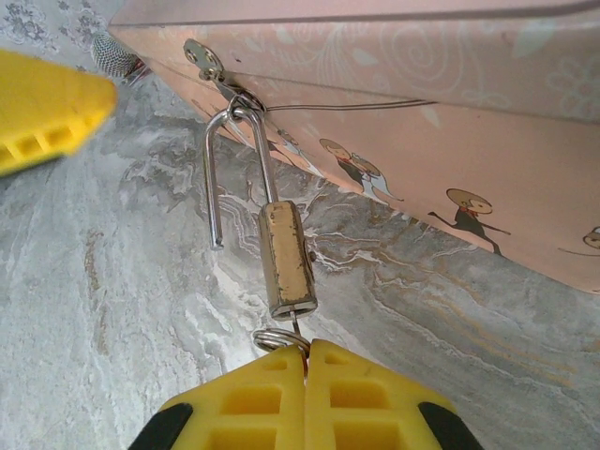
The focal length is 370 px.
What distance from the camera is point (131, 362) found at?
0.599 feet

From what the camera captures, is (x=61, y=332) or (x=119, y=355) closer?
(x=119, y=355)

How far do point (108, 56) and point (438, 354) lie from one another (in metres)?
0.456

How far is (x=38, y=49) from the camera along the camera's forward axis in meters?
0.524

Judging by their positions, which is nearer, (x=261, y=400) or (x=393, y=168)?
(x=261, y=400)

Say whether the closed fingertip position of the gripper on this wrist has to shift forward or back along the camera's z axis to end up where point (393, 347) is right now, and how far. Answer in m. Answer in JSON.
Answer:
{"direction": "forward", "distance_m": 0.025}

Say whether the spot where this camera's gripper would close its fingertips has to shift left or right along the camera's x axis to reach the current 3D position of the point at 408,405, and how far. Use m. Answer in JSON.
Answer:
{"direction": "right", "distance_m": 0.017}

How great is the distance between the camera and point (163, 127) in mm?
306

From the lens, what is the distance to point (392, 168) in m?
0.107

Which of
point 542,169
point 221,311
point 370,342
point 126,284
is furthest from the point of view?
point 126,284

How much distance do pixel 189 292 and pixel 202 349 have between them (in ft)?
0.111

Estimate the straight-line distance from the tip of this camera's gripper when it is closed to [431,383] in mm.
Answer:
42

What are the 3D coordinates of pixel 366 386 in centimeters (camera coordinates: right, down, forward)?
(1.3, 3.2, 7.2)

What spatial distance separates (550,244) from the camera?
0.086 metres

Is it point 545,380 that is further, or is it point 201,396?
point 545,380

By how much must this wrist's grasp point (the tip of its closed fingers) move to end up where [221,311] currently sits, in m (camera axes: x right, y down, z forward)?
(-0.037, 0.004, 0.074)

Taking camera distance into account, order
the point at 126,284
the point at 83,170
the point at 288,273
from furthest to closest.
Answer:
the point at 83,170, the point at 126,284, the point at 288,273

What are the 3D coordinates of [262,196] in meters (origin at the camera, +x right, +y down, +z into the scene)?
(-0.020, -0.015, 0.192)

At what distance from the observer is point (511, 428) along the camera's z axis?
0.304 ft

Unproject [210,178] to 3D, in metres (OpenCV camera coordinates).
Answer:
(-0.031, -0.016, 0.125)

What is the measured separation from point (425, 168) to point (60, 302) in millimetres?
265

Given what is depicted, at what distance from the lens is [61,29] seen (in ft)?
1.771

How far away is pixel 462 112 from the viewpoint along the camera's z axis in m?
0.063

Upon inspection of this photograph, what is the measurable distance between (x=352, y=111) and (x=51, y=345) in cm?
24.7

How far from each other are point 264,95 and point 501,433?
0.387 feet

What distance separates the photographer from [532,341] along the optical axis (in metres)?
0.099
